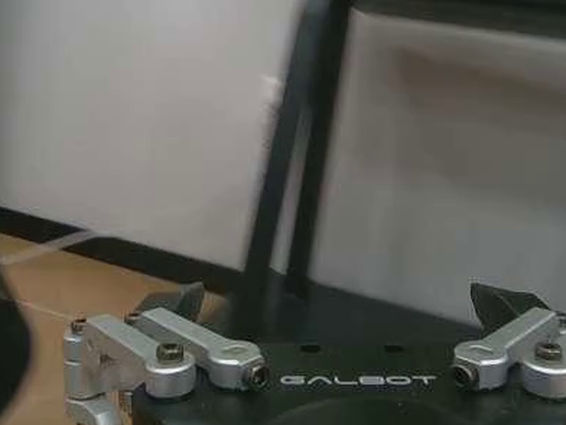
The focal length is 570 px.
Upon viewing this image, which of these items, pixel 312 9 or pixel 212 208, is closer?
pixel 312 9

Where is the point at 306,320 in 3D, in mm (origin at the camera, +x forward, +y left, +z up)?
(894, -38, -166)

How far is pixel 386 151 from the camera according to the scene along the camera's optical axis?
98.7 centimetres

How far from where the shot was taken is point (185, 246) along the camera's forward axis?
1165mm

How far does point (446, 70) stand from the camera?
36.43 inches

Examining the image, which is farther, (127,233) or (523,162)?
(127,233)

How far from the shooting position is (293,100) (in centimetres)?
73.1

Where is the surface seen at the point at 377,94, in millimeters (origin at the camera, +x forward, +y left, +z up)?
(974, -167, 207)

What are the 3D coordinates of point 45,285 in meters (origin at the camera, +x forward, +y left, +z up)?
(1.115, 0.453, -0.138)

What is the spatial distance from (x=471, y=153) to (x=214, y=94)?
1.616ft

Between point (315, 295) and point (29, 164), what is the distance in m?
0.73

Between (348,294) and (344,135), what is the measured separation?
28.7 cm

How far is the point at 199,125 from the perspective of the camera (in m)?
1.11

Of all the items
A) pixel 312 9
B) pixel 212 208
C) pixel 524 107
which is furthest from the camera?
pixel 212 208

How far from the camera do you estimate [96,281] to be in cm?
116.1

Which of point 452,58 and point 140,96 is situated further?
point 140,96

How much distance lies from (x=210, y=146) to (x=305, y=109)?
40.7 cm

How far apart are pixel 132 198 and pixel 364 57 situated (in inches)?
22.20

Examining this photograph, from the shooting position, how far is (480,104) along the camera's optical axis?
3.006 ft

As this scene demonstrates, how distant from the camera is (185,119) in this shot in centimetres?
111.7

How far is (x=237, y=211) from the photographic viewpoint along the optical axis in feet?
3.64

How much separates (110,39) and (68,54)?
110 mm

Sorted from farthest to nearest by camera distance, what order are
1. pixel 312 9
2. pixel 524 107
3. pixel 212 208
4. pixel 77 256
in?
pixel 77 256 > pixel 212 208 > pixel 524 107 > pixel 312 9
